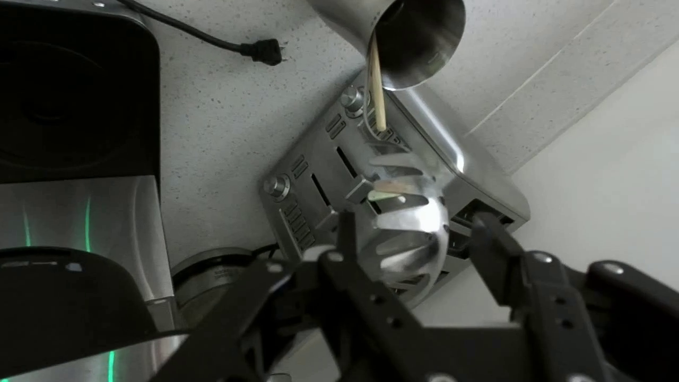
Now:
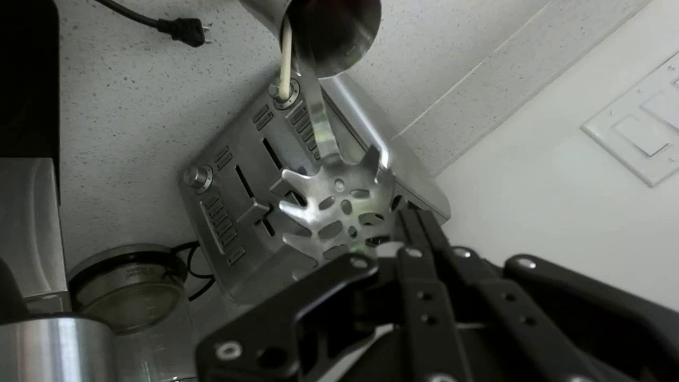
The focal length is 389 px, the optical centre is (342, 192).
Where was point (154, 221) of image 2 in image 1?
[237, 227]
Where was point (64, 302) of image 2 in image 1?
[172, 306]
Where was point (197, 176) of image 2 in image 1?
[276, 185]
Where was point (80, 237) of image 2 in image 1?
[176, 242]
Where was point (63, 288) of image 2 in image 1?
[171, 294]
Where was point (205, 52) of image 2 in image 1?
[281, 69]
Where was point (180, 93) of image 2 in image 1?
[259, 108]
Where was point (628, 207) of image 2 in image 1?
out of view
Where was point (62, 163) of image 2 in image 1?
[162, 178]
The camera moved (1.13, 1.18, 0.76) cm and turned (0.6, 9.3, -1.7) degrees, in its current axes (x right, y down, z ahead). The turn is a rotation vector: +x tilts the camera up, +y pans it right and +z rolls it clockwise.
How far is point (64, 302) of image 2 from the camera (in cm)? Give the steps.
Match in image 1: (172, 306)
Lens distortion: small
Corrected for the turn = (172, 306) rotated by (-0.6, -9.3, 1.7) degrees = (86, 315)
Shift in x = 86 - 64 = 22 px
Pixels from centre = 86 - 342 = -256 px
Depth = (focal length * move right - pixels from centre * move ahead) / shift = (389 * 1.13 - (-256) * 0.76) / 22 = (439.57 - (-194.56)) / 22 = 634.13 / 22 = 28.8 cm
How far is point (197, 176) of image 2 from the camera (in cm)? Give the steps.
Match in image 1: (276, 185)
Lens distortion: small
Corrected for the turn = (276, 185) rotated by (-0.6, -9.3, 1.7) degrees = (209, 186)
Shift in x = 209 - 197 = 12 px
Pixels from centre = 209 - 342 = -133 px
Depth = (focal length * move right - pixels from centre * move ahead) / shift = (389 * 1.13 - (-133) * 0.76) / 12 = (439.57 - (-101.08)) / 12 = 540.65 / 12 = 45.1 cm
